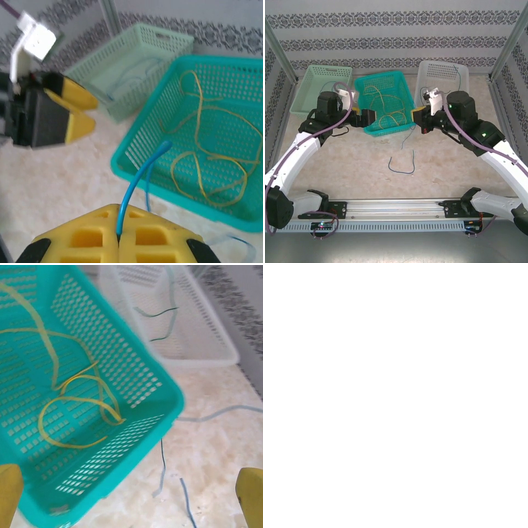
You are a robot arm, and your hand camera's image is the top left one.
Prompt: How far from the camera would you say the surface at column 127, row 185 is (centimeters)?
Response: Depth: 47.7cm.

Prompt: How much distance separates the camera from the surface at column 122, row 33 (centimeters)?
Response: Its depth is about 74.1cm.

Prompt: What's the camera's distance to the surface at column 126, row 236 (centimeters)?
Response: About 6.4cm.

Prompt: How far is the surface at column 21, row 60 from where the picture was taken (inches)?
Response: Close to 9.1in.

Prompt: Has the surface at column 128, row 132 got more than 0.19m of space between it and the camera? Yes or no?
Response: yes

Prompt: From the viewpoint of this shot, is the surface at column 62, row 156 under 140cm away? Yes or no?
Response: yes

